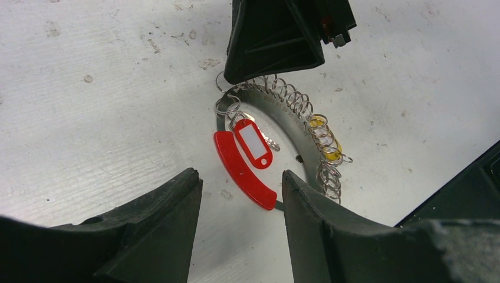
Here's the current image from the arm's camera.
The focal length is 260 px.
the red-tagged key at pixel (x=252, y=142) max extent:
5.0 centimeters.
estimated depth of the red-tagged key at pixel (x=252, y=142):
23.4 centimeters.
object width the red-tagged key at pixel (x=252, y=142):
2.2 centimeters.
